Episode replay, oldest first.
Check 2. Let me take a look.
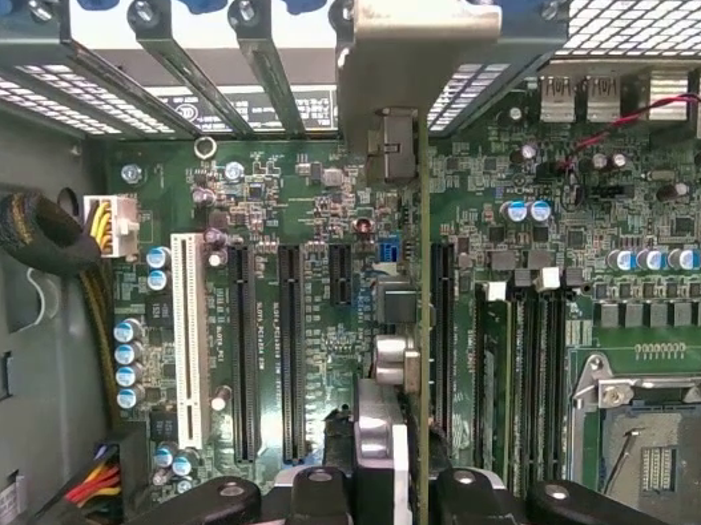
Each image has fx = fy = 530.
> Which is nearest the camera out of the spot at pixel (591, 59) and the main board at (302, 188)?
The spot at pixel (591, 59)
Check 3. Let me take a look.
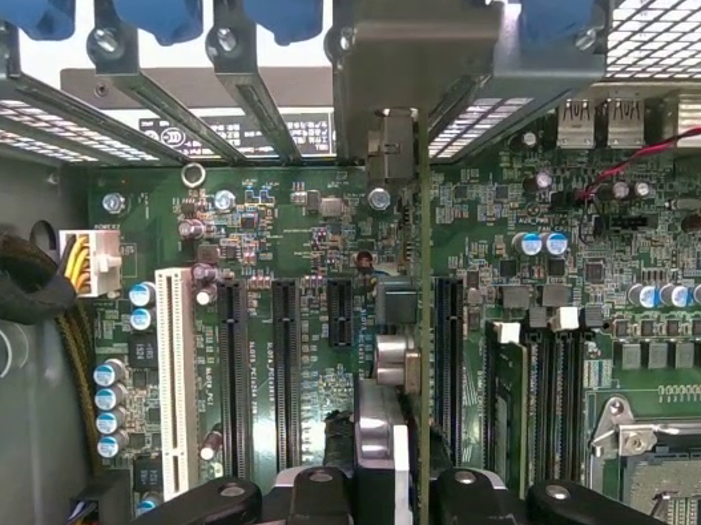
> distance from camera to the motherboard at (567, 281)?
20.1 cm
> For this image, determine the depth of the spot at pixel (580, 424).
20.2 cm
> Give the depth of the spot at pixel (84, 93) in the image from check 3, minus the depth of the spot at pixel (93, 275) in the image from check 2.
-9.6 cm
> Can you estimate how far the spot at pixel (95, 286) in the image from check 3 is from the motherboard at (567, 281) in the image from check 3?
17.1 cm
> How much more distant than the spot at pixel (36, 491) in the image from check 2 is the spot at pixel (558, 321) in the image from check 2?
4.3 cm
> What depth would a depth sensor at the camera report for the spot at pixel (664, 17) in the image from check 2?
14.5 cm
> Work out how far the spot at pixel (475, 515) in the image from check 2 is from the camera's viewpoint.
9.0 cm
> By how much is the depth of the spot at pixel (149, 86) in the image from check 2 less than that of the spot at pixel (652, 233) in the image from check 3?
5.7 cm
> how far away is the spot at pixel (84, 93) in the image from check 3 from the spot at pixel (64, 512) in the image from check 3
15.6 cm
